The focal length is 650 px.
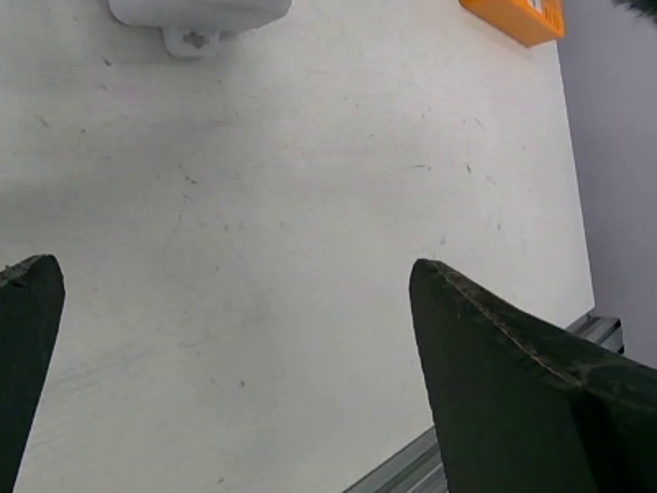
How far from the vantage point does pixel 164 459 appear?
23.4 centimetres

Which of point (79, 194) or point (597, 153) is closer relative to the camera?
point (79, 194)

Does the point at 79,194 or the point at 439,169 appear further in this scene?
the point at 439,169

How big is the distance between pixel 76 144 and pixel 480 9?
1.251 ft

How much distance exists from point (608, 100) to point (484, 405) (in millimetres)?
680

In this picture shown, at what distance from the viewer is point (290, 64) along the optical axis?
0.31 metres

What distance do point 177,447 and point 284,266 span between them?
0.311ft

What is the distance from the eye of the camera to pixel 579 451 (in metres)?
0.08

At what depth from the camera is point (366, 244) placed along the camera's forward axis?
0.35m

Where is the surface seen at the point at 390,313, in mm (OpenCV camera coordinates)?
(34, 37, 371)

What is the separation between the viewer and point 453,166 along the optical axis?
1.487ft

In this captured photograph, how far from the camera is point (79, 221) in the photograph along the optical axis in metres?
0.21

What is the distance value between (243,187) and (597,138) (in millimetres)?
551

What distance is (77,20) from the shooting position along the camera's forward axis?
21.3cm

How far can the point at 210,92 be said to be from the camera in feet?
0.87

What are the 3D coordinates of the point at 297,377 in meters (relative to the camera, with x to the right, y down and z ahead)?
(-0.015, 0.060, 0.300)

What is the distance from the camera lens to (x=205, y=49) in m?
0.26

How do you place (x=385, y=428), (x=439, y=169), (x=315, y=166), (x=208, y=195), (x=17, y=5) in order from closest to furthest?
(x=17, y=5), (x=208, y=195), (x=315, y=166), (x=385, y=428), (x=439, y=169)

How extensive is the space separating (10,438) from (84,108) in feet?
0.42

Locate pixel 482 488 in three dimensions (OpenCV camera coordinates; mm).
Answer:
(25, 39, 110)

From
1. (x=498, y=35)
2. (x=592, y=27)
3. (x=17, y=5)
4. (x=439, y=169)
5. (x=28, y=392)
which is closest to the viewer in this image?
(x=28, y=392)

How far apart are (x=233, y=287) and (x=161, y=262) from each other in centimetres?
4.0

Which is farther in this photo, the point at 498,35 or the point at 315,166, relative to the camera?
the point at 498,35
